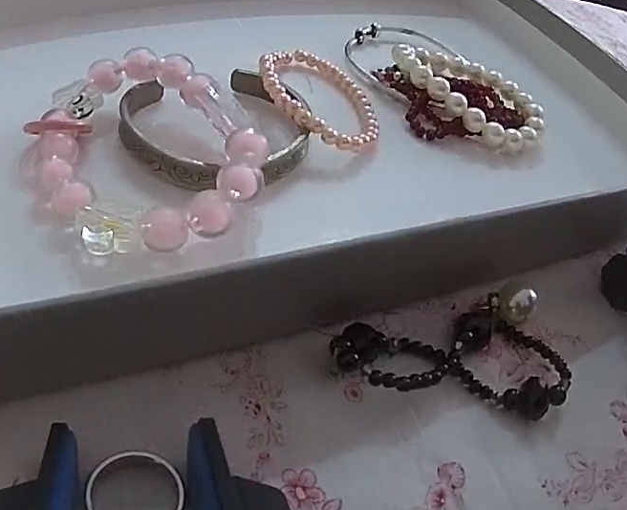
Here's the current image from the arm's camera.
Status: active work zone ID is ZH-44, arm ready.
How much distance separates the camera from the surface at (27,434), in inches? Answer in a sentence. I'd estimate 4.6 inches.
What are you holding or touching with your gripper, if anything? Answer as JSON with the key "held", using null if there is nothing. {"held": null}
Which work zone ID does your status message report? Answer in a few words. Work zone ZH-44
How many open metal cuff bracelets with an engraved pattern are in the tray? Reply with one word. One
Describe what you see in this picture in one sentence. Several beaded bracelets and a metal cuff lie in a white-lined tray with grey sides, while a dark beaded piece with a pearl sits on a floral cloth in front of it, near the gripper's jaws.
